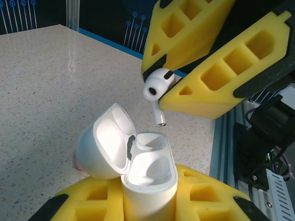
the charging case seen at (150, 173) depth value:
72 millimetres
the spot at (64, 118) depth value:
368 millimetres
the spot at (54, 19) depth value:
710 millimetres
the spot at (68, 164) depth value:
296 millimetres
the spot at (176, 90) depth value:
88 millimetres
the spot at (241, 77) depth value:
78 millimetres
